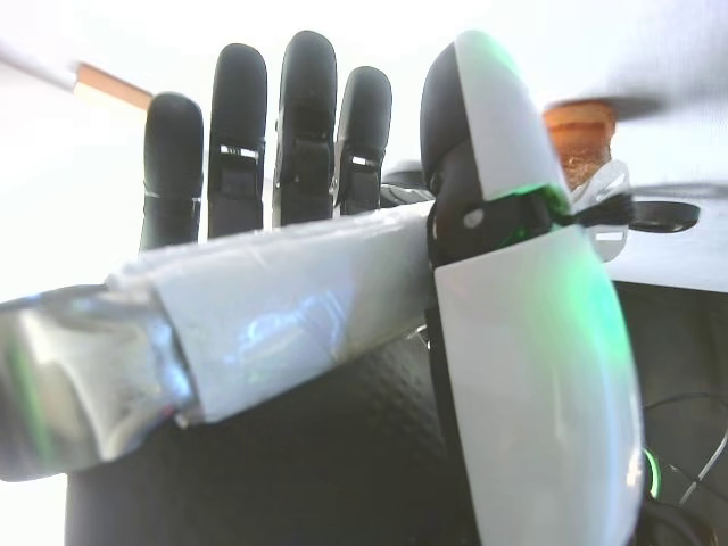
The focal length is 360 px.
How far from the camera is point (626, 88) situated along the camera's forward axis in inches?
6.05

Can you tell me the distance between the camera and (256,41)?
181 mm

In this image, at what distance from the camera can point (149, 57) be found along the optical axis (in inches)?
8.40

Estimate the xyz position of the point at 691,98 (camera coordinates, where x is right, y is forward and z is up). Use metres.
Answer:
(0.143, 0.149, 0.085)

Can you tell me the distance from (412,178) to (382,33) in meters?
0.154

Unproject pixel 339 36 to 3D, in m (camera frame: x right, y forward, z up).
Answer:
(-0.012, 0.167, 0.121)

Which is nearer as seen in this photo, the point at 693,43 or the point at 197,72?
the point at 693,43

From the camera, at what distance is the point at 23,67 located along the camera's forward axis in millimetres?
254

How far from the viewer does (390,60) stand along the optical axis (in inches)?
6.84

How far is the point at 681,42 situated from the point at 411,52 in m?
0.106

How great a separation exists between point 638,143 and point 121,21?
0.289 meters

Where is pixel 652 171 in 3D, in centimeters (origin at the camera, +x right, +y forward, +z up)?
(17.5, 21.2, 7.4)

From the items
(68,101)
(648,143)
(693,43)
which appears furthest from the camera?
(68,101)

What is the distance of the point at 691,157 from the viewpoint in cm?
18.8

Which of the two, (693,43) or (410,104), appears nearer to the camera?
(693,43)

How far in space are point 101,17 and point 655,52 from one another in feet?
0.874

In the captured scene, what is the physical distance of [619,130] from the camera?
7.21 inches

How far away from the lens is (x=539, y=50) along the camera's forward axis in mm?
146

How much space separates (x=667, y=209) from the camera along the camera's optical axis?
223 millimetres

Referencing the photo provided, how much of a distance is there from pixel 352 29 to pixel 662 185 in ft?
0.709

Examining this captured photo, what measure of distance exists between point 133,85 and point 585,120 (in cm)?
29.7

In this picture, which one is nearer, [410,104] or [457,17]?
[457,17]

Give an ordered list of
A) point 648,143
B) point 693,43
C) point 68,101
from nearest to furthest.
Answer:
point 693,43, point 648,143, point 68,101
